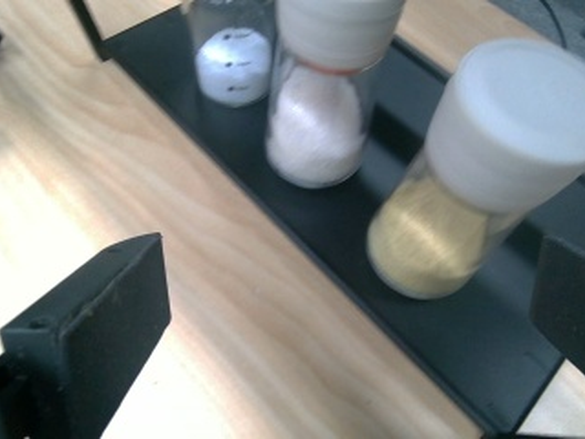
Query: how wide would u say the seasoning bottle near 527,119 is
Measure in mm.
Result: 58 mm
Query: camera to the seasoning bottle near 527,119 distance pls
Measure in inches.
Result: 5.6 in
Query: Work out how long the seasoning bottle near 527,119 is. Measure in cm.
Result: 14.7 cm
